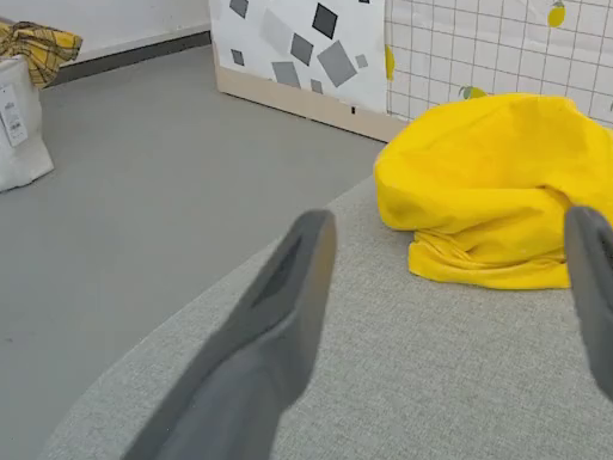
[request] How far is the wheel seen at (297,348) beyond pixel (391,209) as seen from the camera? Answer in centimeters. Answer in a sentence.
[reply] I can't answer that: there isn't a wheel in the photo.
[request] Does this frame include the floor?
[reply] yes
